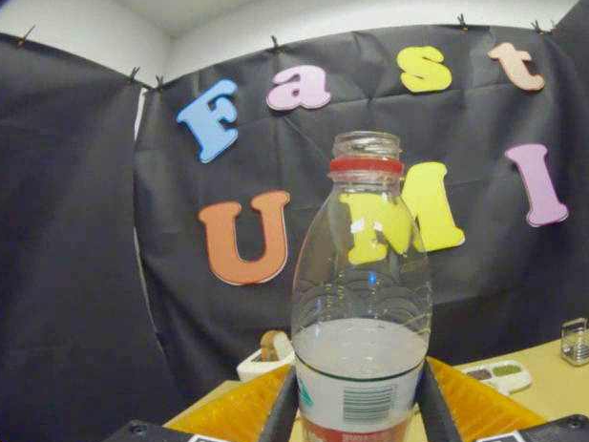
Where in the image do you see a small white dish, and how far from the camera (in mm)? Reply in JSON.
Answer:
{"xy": [263, 358], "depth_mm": 650}

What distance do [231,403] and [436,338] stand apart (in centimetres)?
84.4

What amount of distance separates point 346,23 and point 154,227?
142.4 centimetres

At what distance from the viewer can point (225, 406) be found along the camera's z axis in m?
0.098

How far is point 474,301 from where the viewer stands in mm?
755

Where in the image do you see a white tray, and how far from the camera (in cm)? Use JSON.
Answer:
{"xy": [503, 375], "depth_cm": 49.4}

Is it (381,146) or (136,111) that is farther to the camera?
(136,111)

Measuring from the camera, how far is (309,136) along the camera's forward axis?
100.8cm

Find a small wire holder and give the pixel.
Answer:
[579,341]

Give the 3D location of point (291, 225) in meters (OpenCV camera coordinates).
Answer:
(-0.010, 0.016, 0.939)

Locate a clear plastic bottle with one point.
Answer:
[360, 309]

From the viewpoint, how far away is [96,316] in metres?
0.796

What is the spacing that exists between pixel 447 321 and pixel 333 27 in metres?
1.619

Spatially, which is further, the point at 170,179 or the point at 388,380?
the point at 170,179

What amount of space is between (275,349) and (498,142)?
38.16 inches

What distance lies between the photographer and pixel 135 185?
1.094m

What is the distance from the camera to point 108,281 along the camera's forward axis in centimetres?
88.0

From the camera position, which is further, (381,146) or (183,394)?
(183,394)

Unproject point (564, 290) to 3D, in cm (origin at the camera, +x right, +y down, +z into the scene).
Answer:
(83.2, 23.7, 68.4)

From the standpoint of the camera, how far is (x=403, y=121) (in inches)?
37.25

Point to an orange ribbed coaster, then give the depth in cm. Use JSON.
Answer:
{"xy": [244, 416], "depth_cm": 9.2}

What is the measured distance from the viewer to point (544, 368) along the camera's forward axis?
1.517 feet
